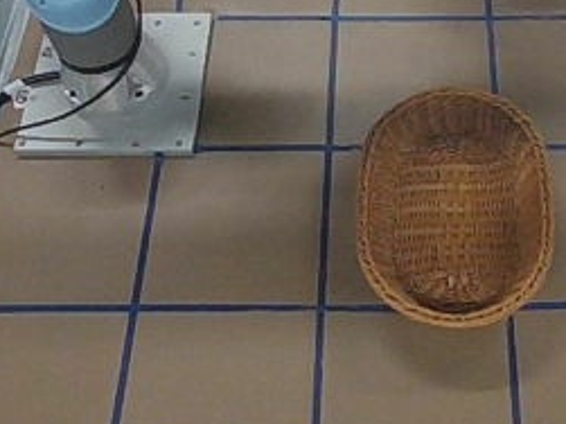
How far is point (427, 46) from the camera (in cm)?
126.9
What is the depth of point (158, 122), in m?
1.185
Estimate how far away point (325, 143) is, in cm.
118.2
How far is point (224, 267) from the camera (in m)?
1.089
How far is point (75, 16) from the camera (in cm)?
103.0
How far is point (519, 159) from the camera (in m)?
1.124
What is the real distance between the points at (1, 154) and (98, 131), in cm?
13.8
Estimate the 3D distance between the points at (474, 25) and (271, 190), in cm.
41.2
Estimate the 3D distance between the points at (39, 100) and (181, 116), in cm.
21.3
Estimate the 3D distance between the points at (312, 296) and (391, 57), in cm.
40.0
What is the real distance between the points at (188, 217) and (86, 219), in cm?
13.6
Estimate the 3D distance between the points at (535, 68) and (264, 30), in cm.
42.0
